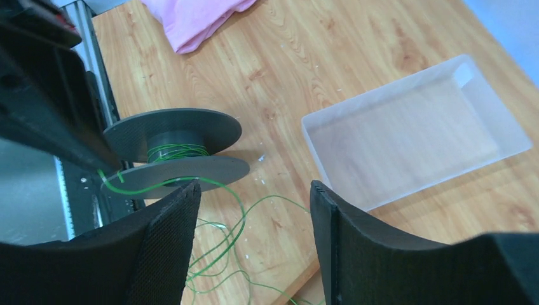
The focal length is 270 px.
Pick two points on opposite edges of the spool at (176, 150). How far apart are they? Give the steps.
Real size ≈ 8.4 cm
Opposite edges: (173, 108), (178, 177)
Apparent size = √((178 − 173)² + (177 − 108)²) = 69 px
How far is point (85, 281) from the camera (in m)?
0.06
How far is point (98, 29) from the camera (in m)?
0.62
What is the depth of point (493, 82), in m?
0.47
